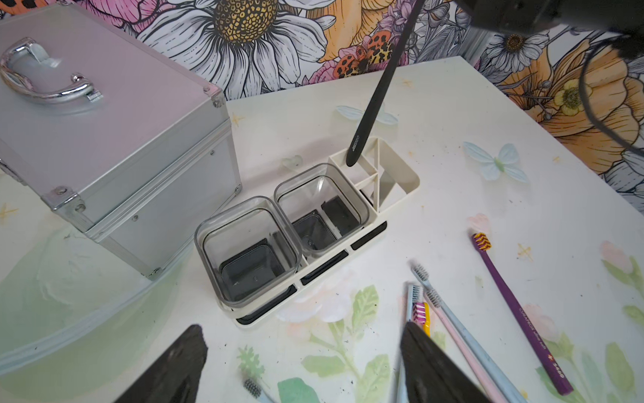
What's the z-distance of the silver case at column 90, row 135 from the camera?
A) 12.2 cm
B) 18.5 cm
Answer: B)
What's the z-distance of the table at column 497, row 197 from the camera?
A) 43.4 cm
B) 65.5 cm
Answer: A)
What's the z-distance of the purple toothbrush at column 519, row 310 from the camera?
A) 47.2 cm
B) 33.3 cm
Answer: B)
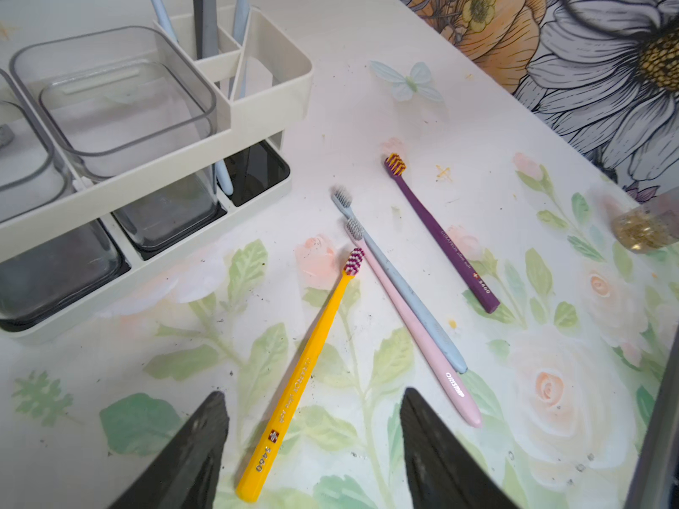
What's the z-distance of the yellow toothbrush at column 301, row 375 from the camera?
A) 34.6 cm
B) 59.7 cm
C) 20.1 cm
D) 102.9 cm
Answer: C)
What's the z-distance of the surface at column 551, row 279 from the camera?
A) 119.0 cm
B) 32.9 cm
C) 226.5 cm
D) 62.5 cm
Answer: B)
What's the z-distance of the worktop at column 51, row 418 from the camera?
A) 15.6 cm
B) 34.4 cm
Answer: A)
